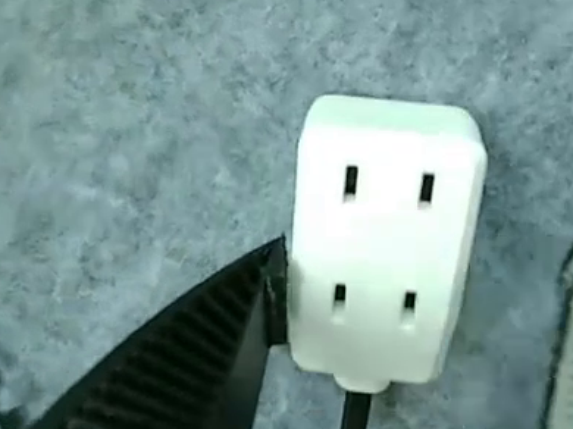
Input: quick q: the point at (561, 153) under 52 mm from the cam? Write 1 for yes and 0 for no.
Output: 0
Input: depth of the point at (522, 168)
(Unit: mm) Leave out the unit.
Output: 123
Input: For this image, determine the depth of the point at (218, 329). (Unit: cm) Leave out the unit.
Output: 10.5
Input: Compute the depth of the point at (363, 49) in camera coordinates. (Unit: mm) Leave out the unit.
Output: 117
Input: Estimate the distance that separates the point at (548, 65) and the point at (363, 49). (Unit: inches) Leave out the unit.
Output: 1.3
